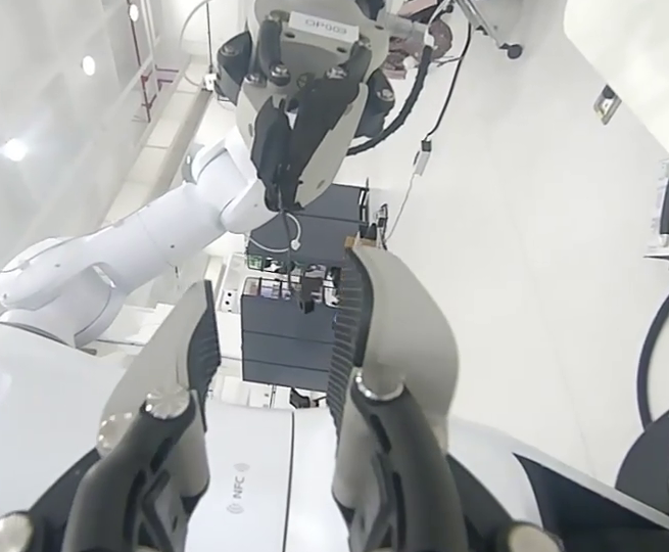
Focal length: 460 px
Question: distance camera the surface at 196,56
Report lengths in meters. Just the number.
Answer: 6.83

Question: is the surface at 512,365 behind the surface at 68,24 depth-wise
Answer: nope

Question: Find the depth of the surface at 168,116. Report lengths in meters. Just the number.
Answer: 6.59

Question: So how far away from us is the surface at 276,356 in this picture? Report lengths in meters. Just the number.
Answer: 4.88

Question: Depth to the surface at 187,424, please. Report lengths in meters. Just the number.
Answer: 0.08

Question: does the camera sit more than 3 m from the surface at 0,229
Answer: yep

